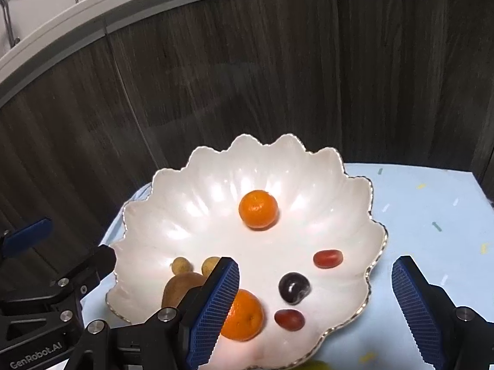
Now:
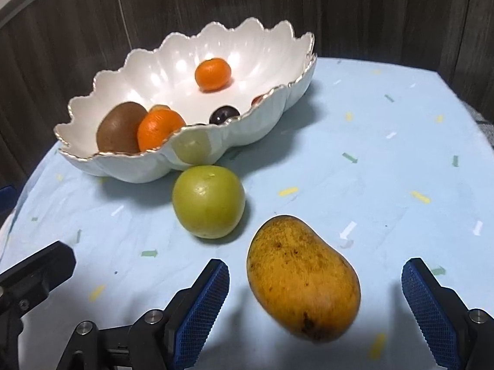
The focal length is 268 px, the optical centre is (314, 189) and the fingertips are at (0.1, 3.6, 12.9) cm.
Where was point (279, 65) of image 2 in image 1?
[329, 200]
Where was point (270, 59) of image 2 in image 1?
[318, 190]
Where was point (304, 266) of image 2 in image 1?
out of view
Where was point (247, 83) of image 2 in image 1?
[294, 217]
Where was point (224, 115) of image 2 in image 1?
[294, 286]
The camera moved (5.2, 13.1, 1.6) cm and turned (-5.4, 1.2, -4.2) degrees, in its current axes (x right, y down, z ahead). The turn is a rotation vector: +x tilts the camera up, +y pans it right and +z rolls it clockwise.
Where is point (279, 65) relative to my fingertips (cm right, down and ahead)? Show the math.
Same point in image 1: (329, 200)
Lens distortion: too large to triangulate
Depth by eye ≈ 27.9 cm
Right of the camera ≈ -4.0 cm
Down from the camera ≈ -14.1 cm
Offset = (right, down, depth) - fingertips = (-4.0, -14.1, 27.9) - (0.1, 3.6, 12.9) = (-4.1, -17.7, 15.0) cm
Between the fingers? no
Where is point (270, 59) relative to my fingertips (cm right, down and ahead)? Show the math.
Same point in image 1: (318, 190)
Lens distortion: too large to triangulate
Depth by eye ≈ 29.1 cm
Right of the camera ≈ -5.2 cm
Down from the camera ≈ -15.7 cm
Offset = (right, down, depth) - fingertips = (-5.2, -15.7, 29.1) - (0.1, 3.6, 12.9) = (-5.3, -19.3, 16.2) cm
Between the fingers? no
